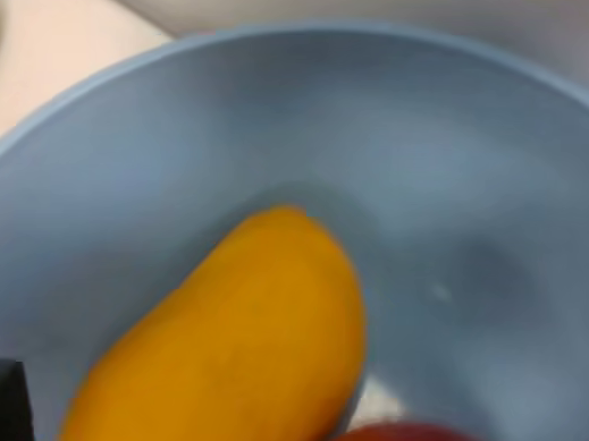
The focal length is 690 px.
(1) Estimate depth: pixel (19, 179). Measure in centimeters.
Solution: Its depth is about 17.9 cm.
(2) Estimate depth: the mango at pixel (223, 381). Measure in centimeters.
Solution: Its depth is about 16.7 cm.
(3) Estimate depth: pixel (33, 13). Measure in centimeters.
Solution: Its depth is about 30.6 cm.
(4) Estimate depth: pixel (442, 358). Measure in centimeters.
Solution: Its depth is about 21.8 cm.
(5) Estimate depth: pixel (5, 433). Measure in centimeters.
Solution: Its depth is about 10.8 cm.
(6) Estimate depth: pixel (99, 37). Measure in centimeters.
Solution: Its depth is about 29.7 cm.
